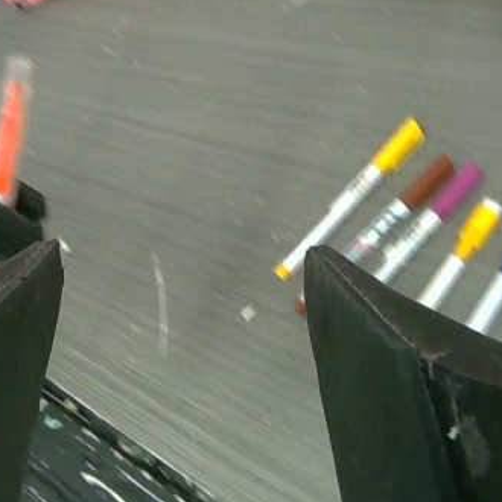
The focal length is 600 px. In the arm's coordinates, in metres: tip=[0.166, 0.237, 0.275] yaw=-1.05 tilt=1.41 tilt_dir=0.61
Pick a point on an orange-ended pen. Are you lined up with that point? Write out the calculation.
Orange-ended pen: at (17, 85)
Spot straight below the gripper: (400, 406)
Offset right in the image ≈ -0.058 m
Offset up in the image ≈ 0.069 m
Image right, in the arm's axes = (cos(yaw), sin(yaw)) = (cos(-1.05), sin(-1.05)) = (0.498, -0.867)
Image up, in the arm's axes = (-sin(yaw), cos(yaw)) = (0.867, 0.498)
Move = offset right × image right + offset up × image up = -0.058 × (0.498, -0.867) + 0.069 × (0.867, 0.498) = (0.031, 0.085) m
Goal = tip + move = (0.166, 0.237) + (0.031, 0.085) = (0.197, 0.322) m
Distance to move = √(0.031² + 0.085²) = 0.090 m
Lined up (within 0.02 m)? 0.090 ≥ 0.02, so no
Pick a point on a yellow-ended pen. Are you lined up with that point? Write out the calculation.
Yellow-ended pen: at (405, 140)
Spot straight below the gripper: (400, 406)
Offset right in the image ≈ 0.035 m
Offset up in the image ≈ 0.167 m
Image right, in the arm's axes = (cos(yaw), sin(yaw)) = (cos(-1.05), sin(-1.05)) = (0.498, -0.867)
Image up, in the arm's axes = (-sin(yaw), cos(yaw)) = (0.867, 0.498)
Move = offset right × image right + offset up × image up = 0.035 × (0.498, -0.867) + 0.167 × (0.867, 0.498) = (0.162, 0.053) m
Goal = tip + move = (0.166, 0.237) + (0.162, 0.053) = (0.328, 0.290) m
Distance to move = √(0.162² + 0.053²) = 0.170 m
Lined up (within 0.02 m)? 0.170 ≥ 0.02, so no
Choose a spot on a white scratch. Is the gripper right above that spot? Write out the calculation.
White scratch: at (158, 276)
Spot straight below the gripper: (400, 406)
Offset right in the image ≈ -0.165 m
Offset up in the image ≈ 0.110 m
Image right, in the arm's axes = (cos(yaw), sin(yaw)) = (cos(-1.05), sin(-1.05)) = (0.498, -0.867)
Image up, in the arm's axes = (-sin(yaw), cos(yaw)) = (0.867, 0.498)
Move = offset right × image right + offset up × image up = -0.165 × (0.498, -0.867) + 0.110 × (0.867, 0.498) = (0.013, 0.198) m
Goal = tip + move = (0.166, 0.237) + (0.013, 0.198) = (0.179, 0.435) m
Distance to move = √(0.013² + 0.198²) = 0.198 m
Lined up (within 0.02 m)? 0.198 ≥ 0.02, so no
